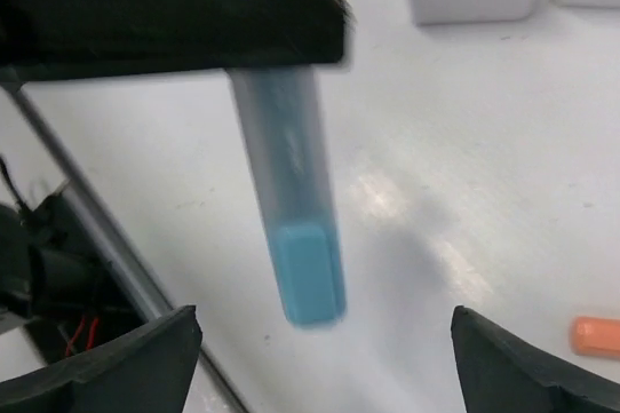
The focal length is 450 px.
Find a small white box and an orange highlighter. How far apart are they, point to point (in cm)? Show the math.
Small white box: at (498, 9), depth ≈ 32.7 cm
Orange highlighter: at (614, 339), depth ≈ 27.0 cm
Difference across the image ≈ 23.8 cm
Depth difference = 32.7 - 27.0 = 5.7 cm
Total distance = sqrt(difference across the image^2 + depth difference^2) = sqrt(23.8^2 + 5.7^2) = 24.5 cm
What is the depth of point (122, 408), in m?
0.10
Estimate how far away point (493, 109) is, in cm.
33.0
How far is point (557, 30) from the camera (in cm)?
32.6
